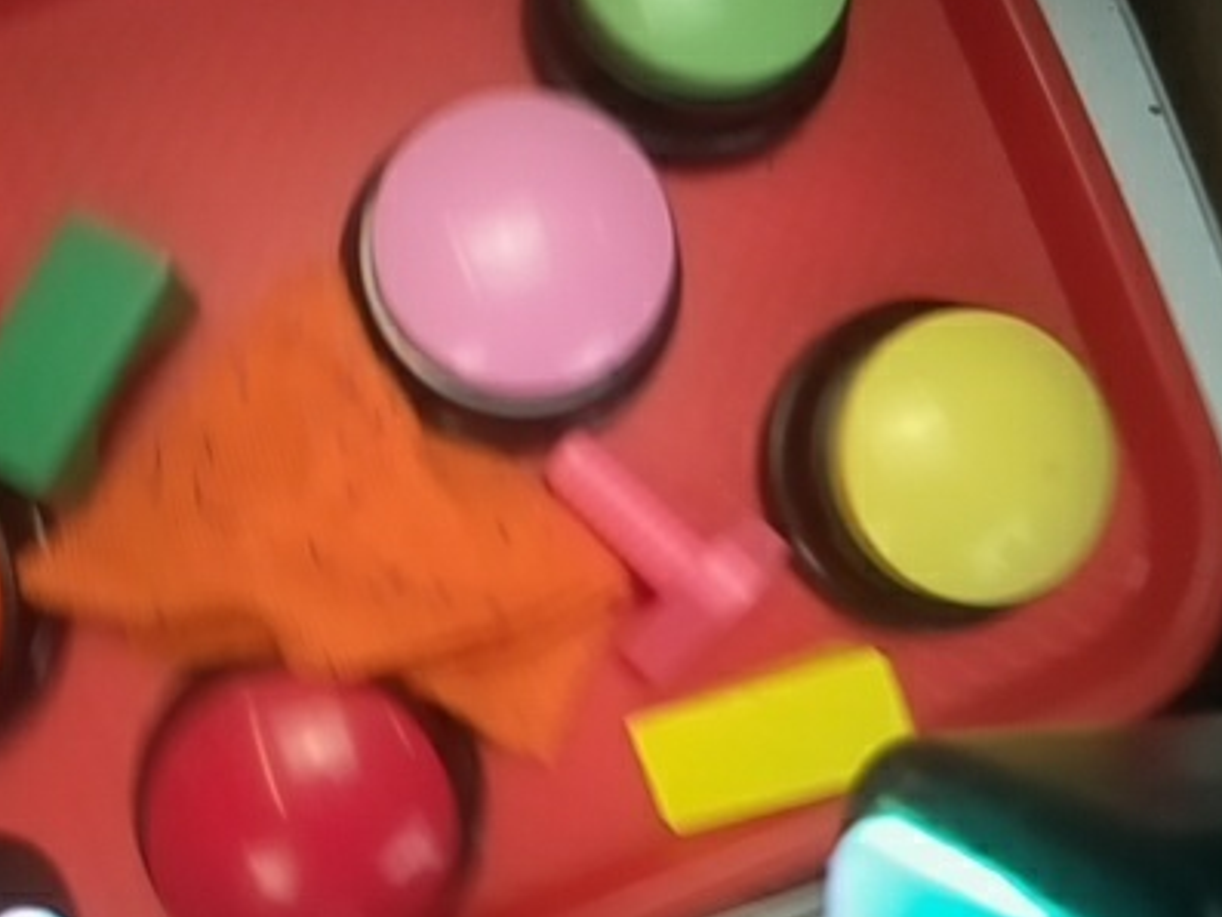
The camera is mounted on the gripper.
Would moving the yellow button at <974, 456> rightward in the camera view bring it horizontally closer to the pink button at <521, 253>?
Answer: No
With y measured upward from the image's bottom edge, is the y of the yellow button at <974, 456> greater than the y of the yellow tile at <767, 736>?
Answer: Yes
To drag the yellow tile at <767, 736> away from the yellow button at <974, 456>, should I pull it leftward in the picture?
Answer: Yes
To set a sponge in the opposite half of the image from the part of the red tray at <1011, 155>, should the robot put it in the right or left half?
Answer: Left
